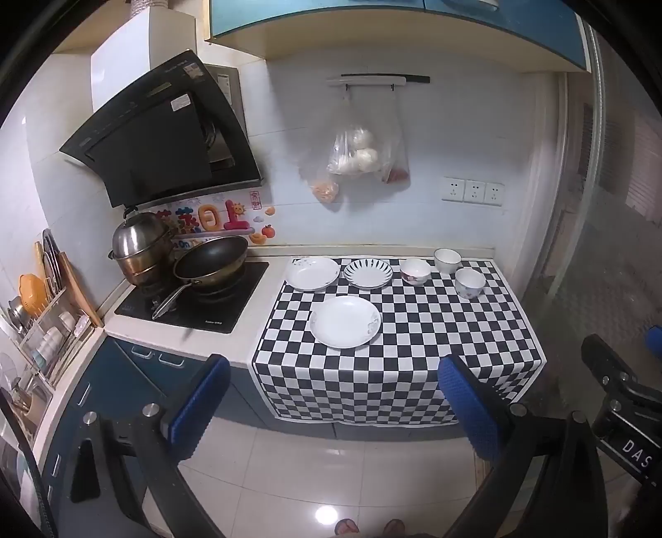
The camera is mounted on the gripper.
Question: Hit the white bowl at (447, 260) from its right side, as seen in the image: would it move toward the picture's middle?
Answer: yes

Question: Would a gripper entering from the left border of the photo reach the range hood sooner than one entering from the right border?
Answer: yes

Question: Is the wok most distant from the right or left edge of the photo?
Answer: right

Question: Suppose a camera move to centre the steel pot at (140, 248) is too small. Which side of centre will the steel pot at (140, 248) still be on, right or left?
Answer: left

